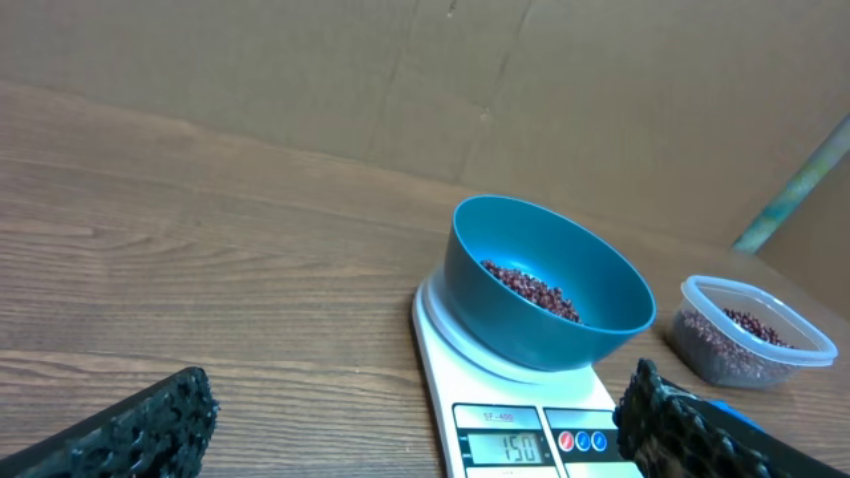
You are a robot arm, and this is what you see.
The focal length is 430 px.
### In camera terms, does the TCP go up or down to point at the white scale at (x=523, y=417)?
It's down.

### Tell me which way, left or right, the TCP should go for the blue bowl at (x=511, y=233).
Should be right.

### fingertips to the white scale, forward component along the tool axis only?
About 0.144 m.

